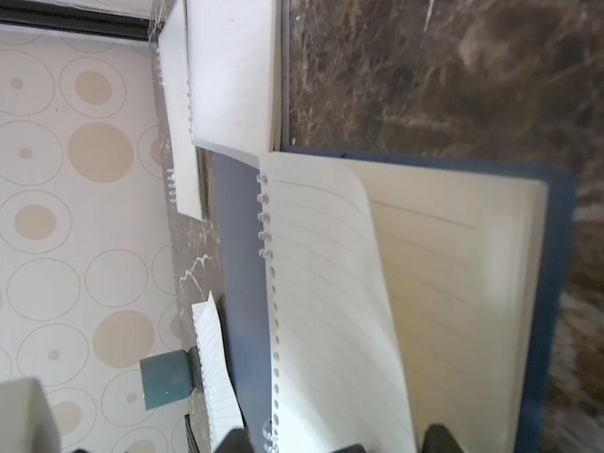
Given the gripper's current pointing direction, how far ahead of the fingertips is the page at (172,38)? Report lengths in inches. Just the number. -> 15.4
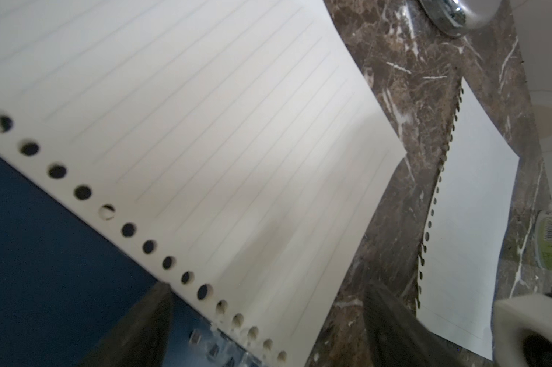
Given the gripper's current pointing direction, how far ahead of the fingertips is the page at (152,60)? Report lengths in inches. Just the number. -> 1.7
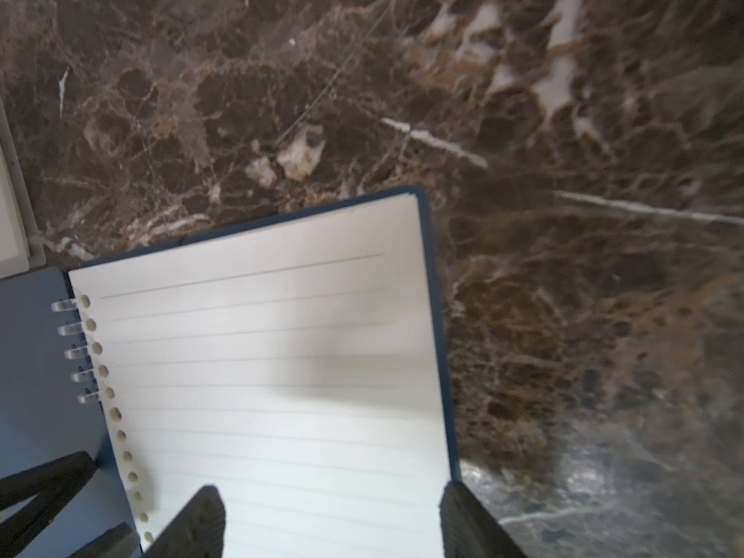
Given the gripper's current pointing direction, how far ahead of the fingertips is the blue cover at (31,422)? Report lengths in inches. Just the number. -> 3.3
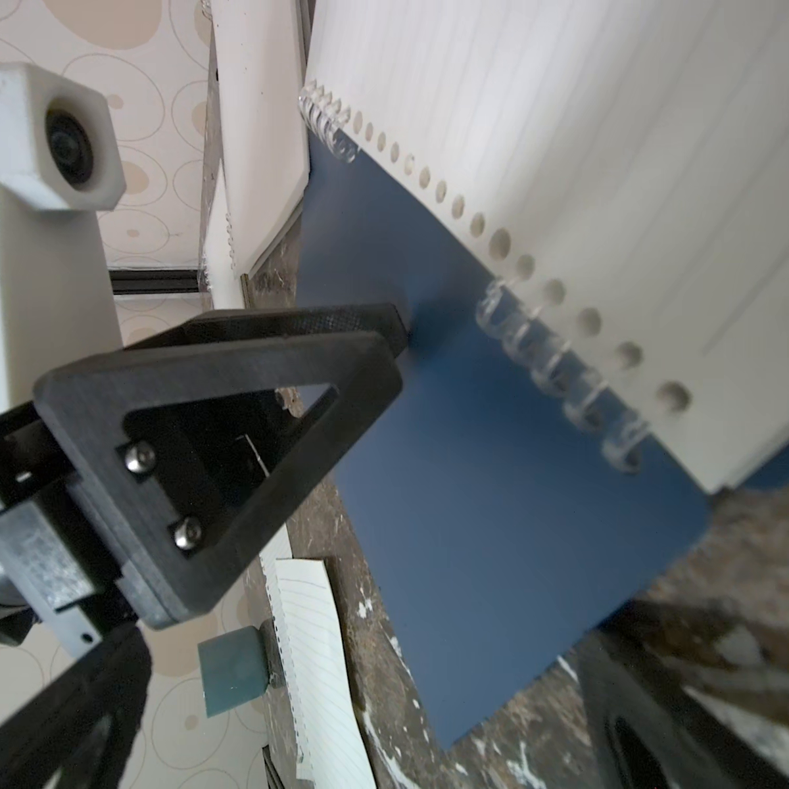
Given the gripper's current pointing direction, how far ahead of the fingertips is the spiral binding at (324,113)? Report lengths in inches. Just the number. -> 5.8
